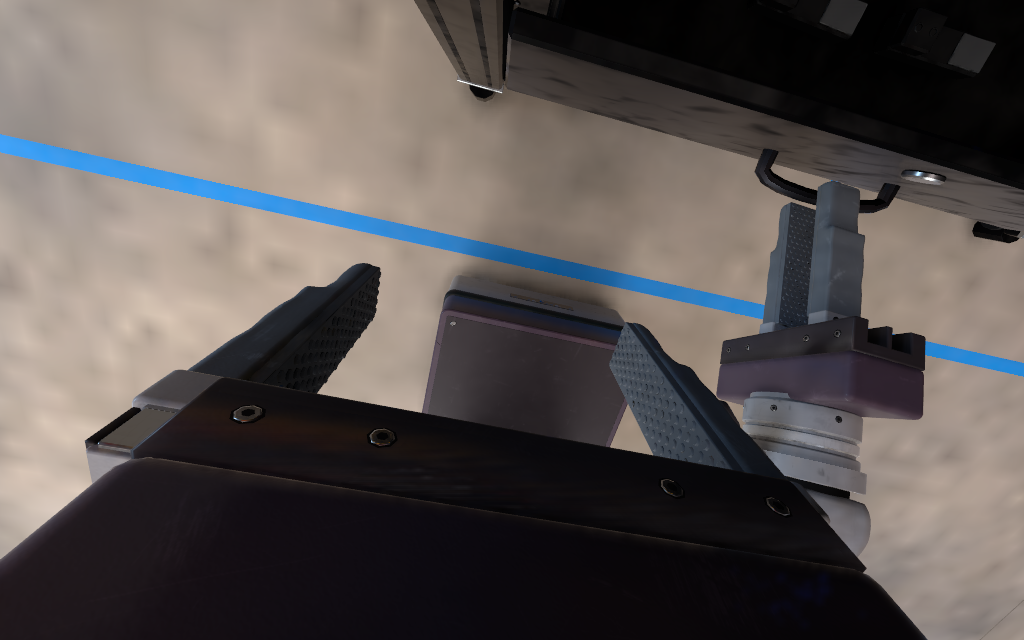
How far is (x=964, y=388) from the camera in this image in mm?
1099

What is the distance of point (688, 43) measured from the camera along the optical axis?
1.039 ft

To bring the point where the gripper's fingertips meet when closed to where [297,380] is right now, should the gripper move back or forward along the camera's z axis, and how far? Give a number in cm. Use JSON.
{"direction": "back", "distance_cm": 7.8}

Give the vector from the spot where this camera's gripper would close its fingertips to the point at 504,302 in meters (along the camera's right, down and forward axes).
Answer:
(-0.010, -0.034, 0.620)

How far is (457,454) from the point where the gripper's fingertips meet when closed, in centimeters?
12.1

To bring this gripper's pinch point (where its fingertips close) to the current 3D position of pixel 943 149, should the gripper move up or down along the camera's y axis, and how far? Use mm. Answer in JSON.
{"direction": "up", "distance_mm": 83}

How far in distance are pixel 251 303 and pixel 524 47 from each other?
99.0 centimetres

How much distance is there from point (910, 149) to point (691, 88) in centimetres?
11.5

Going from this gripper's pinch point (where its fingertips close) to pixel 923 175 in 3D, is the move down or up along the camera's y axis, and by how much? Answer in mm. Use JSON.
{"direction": "up", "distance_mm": 80}

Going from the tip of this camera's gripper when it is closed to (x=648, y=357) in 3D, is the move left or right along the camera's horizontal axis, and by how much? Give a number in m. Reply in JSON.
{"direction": "right", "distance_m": 0.057}

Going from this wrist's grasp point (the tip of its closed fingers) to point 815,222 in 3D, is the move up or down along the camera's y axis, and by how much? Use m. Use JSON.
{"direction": "up", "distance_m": 0.067}

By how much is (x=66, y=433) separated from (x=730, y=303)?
1.750 m

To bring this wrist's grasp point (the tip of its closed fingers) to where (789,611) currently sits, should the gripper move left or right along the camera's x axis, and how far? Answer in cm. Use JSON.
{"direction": "right", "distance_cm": 4.1}

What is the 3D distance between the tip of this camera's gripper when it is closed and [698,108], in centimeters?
15.8

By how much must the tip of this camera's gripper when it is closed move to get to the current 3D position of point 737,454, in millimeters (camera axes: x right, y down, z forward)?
(63, 35, -80)

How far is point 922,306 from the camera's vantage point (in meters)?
1.001

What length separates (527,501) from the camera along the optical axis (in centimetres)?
6.1

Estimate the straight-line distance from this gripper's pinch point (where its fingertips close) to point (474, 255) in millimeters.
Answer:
757

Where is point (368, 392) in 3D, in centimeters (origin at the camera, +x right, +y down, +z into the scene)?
(-37.2, 18.8, 105.9)

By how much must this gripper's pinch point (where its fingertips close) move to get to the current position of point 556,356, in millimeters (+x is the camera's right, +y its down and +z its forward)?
(87, 68, 571)
